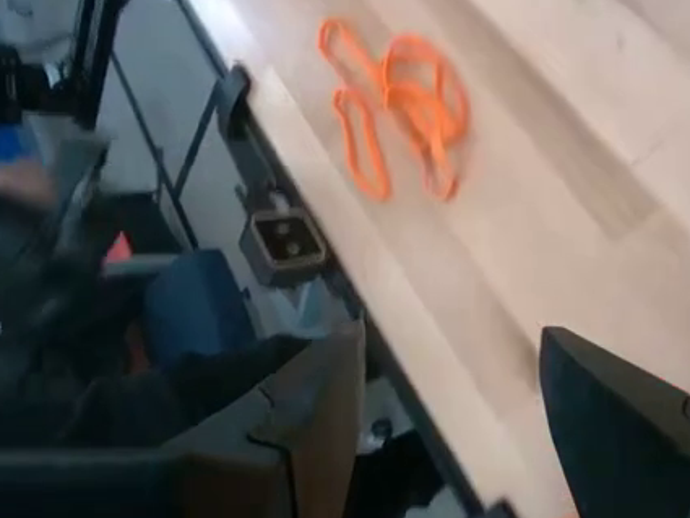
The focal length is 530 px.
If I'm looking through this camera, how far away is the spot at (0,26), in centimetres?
397 cm
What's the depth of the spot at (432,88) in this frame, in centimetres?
29 cm
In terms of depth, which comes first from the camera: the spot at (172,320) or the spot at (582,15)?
the spot at (582,15)
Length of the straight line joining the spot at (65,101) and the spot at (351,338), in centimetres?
73 cm
